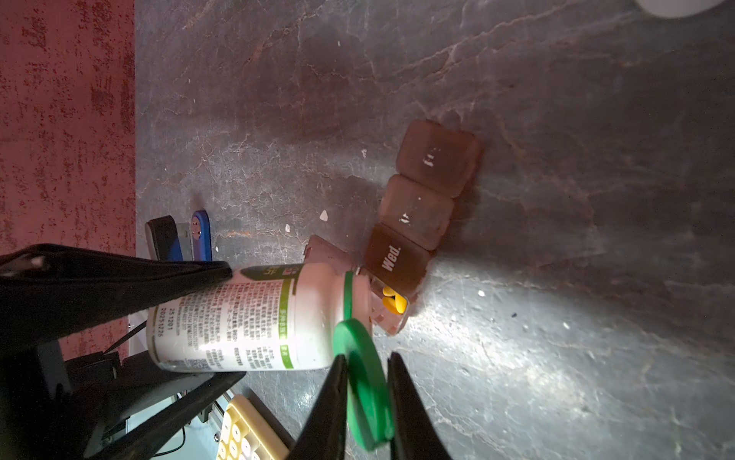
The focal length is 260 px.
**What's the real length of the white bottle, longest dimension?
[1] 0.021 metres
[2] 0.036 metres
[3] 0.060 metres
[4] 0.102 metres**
[4]

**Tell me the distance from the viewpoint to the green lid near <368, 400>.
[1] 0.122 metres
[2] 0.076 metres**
[2]

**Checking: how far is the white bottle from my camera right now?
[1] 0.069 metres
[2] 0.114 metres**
[2]

